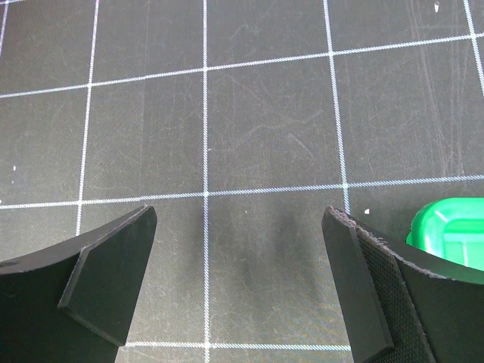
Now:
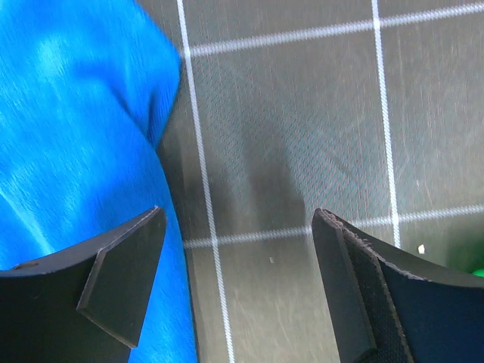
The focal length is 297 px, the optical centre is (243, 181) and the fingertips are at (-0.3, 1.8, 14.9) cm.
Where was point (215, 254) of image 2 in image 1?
[205, 203]
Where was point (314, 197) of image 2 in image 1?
[283, 165]
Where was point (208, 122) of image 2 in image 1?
[212, 111]
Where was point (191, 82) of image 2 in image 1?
[205, 86]
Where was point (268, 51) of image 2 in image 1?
[257, 68]
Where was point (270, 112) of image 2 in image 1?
[255, 106]
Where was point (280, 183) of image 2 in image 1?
[258, 154]
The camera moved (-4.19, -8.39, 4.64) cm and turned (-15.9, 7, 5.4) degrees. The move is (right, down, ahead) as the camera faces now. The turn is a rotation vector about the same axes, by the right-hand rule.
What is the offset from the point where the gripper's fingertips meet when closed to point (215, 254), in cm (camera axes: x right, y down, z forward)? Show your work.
In image 1: (205, 203)
Lens distortion: small
Corrected for the turn = (205, 203) rotated by (15.9, -7, -5.4) degrees = (165, 125)
Parallax in y = 125 - 254 = -129 px
Pixels from centre = 125 - 181 = -56 px
Depth = (focal length * move down - pixels from centre * move ahead) / parallax = (297 * (-8.39) - (-56) * 4.64) / (-129) = (-2491.83 - (-259.84)) / (-129) = -2231.99 / (-129) = 17.3 cm
Right of the camera = (x - centre x) * depth / focal length = (215 - 243) * 17.3 / 297 = -1.6 cm
Down from the camera = (y - centre y) * depth / focal length = (254 - 181) * 17.3 / 297 = 4.3 cm
From the fingertips = (right, down, depth) - fingertips = (-1.6, 4.3, 17.3) - (-0.3, 1.8, 14.9) = (-1.3, 2.5, 2.4) cm
Between the fingers? no
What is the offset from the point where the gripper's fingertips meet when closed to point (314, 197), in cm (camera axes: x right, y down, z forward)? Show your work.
In image 1: (283, 165)
Lens distortion: small
Corrected for the turn = (283, 165) rotated by (15.9, -7, -5.4) degrees = (242, 77)
Parallax in y = 77 - 197 = -120 px
Pixels from centre = 77 - 181 = -104 px
Depth = (focal length * move down - pixels from centre * move ahead) / parallax = (297 * (-8.39) - (-104) * 4.64) / (-120) = (-2491.83 - (-482.56)) / (-120) = -2009.27 / (-120) = 16.7 cm
Right of the camera = (x - centre x) * depth / focal length = (314 - 243) * 16.7 / 297 = 4.0 cm
Down from the camera = (y - centre y) * depth / focal length = (197 - 181) * 16.7 / 297 = 0.9 cm
From the fingertips = (right, down, depth) - fingertips = (4.0, 0.9, 16.7) - (-0.3, 1.8, 14.9) = (4.3, -0.9, 1.8) cm
Between the fingers? no
